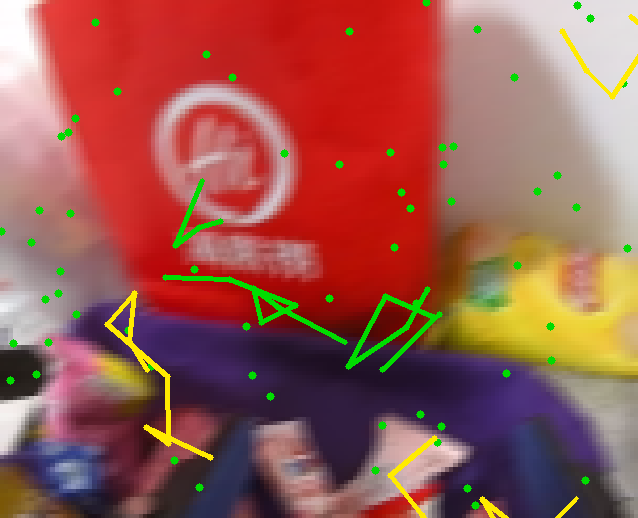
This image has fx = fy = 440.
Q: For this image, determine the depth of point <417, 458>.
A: About 21.4 cm.
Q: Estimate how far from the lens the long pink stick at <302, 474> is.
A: About 21.1 cm.
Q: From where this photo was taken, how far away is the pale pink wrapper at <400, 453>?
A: About 21.8 cm.
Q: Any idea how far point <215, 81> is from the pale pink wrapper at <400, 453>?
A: About 21.4 cm.
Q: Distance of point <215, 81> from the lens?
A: About 19.8 cm.
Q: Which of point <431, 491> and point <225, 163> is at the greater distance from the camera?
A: Point <225, 163>.
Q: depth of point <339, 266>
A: About 24.9 cm.
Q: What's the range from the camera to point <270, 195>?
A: About 23.2 cm.
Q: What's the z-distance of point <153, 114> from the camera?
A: About 22.1 cm.
